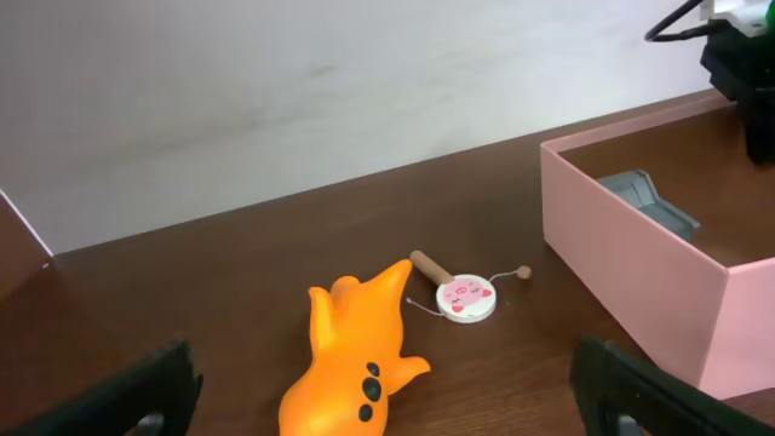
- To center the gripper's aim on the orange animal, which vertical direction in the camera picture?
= down
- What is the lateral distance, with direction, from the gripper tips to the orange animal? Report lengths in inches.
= left 1.1
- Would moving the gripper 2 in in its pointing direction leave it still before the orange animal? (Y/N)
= Y
